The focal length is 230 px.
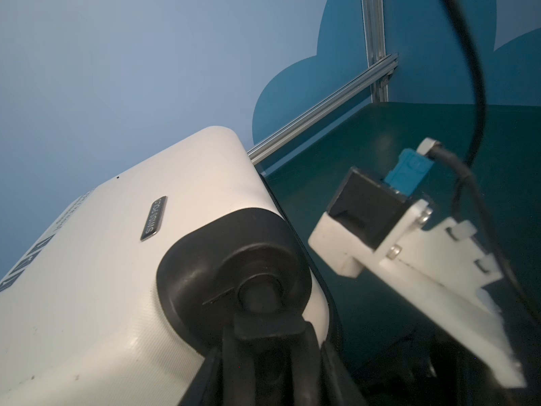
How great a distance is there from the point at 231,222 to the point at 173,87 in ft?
1.47

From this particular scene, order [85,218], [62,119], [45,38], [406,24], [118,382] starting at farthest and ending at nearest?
[406,24] > [62,119] > [45,38] > [85,218] > [118,382]

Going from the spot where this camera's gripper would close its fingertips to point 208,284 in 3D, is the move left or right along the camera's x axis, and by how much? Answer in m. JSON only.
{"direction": "left", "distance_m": 0.023}

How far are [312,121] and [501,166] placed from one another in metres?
0.35

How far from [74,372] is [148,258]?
0.05 meters

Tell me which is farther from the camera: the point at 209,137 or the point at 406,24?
the point at 406,24

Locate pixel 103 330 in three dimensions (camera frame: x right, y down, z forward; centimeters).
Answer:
(-7.3, 5.2, 9.6)

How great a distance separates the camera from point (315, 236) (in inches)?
4.18

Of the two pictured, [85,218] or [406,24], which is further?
[406,24]

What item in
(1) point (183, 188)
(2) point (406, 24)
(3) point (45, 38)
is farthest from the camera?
(2) point (406, 24)

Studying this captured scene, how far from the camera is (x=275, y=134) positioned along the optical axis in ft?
1.82

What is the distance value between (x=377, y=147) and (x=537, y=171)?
9.18 inches

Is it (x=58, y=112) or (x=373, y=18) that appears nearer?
(x=58, y=112)

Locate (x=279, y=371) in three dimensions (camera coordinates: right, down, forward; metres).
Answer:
(0.003, 0.051, 0.071)

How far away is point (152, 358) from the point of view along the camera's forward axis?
0.298 feet

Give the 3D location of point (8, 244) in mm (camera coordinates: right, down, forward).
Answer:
(-509, 75, 433)

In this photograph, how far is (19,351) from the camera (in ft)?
0.36

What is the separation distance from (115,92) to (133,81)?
37mm

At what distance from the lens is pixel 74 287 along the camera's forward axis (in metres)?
0.13

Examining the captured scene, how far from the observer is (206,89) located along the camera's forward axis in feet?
1.58

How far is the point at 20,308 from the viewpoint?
14.3cm

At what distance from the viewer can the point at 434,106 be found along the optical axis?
1.720 feet

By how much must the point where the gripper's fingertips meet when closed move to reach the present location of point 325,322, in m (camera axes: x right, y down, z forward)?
(0.035, 0.013, 0.045)

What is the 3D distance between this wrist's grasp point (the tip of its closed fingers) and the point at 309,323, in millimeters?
27

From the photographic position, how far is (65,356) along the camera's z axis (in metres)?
0.09

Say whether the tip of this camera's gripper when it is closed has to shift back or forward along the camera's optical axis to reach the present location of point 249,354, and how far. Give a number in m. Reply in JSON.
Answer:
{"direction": "back", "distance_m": 0.025}

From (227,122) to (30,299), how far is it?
0.45 meters
